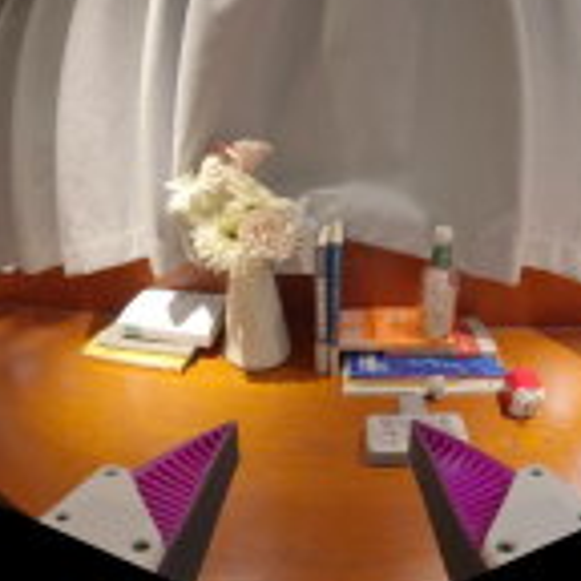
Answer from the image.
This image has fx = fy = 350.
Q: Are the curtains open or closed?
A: Closed
Q: Which one is farther, camera-wise: the white vase located at (260,316) or the spot at pixel (191,207)?
A: the white vase located at (260,316)
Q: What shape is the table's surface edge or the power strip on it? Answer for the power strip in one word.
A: Rectangular
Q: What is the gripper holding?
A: The gripper isn't holding anything.
Q: Estimate depth: the bottle located at (437,276). I need it in cm.
A: 54.6 centimetres
